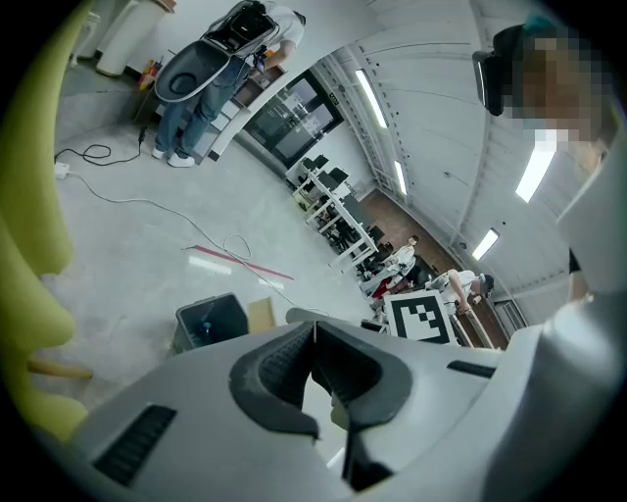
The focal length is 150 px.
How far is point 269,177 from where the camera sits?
3.015 m

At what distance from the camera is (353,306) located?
2.013 metres

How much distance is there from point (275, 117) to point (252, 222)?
11.648 feet

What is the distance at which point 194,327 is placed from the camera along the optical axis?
40.2 centimetres

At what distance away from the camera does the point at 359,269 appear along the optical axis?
400.1cm

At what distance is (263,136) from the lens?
3229mm

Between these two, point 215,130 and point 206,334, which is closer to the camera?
point 206,334

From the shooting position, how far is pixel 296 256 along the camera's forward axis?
63.68 inches

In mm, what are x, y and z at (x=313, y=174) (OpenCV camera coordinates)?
(37, -1840, 3328)

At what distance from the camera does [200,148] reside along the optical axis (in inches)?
40.44

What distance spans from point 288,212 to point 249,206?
1038 mm

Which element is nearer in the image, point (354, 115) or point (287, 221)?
point (287, 221)

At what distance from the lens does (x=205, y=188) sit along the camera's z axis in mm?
1033

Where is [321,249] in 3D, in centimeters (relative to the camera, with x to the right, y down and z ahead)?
(18.2, -1.2, 259.0)

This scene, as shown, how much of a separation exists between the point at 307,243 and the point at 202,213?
149.0 cm

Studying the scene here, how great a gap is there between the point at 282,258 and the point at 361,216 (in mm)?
1496

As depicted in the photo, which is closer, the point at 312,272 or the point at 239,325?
the point at 239,325

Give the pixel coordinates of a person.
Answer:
[201, 110]
